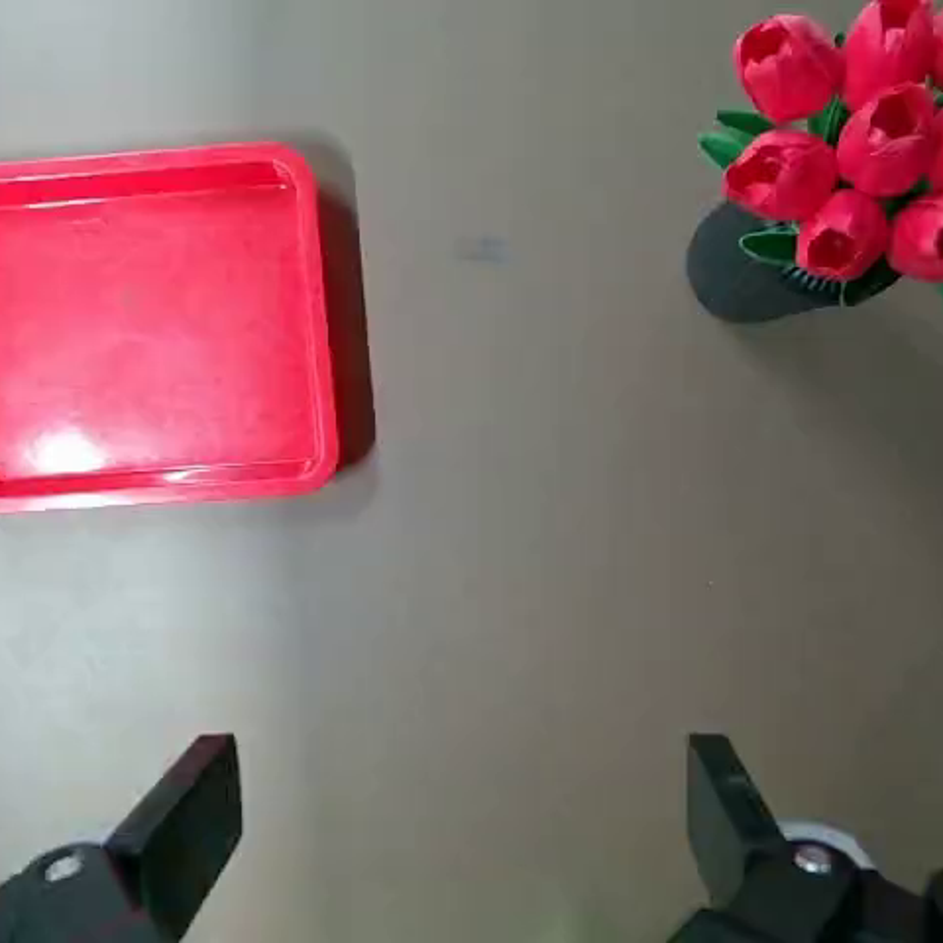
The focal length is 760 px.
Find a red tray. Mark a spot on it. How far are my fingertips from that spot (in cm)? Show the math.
Where the fingertips would meet: pixel (469, 741), depth ≈ 15.6 cm
Red tray: pixel (112, 315), depth ≈ 60.5 cm
Ahead = object depth - fingertip depth = 60.5 - 15.6 = 44.9 cm
Right of the fingertips ≈ -31.0 cm
Down from the fingertips ≈ -18.2 cm
Straight-line distance = √(ahead² + right² + down²) = √(44.9² + (-31.0)² + (-18.2)²) = 57.5 cm
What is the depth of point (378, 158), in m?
0.58
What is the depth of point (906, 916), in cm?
9.2
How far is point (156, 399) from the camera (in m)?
0.61
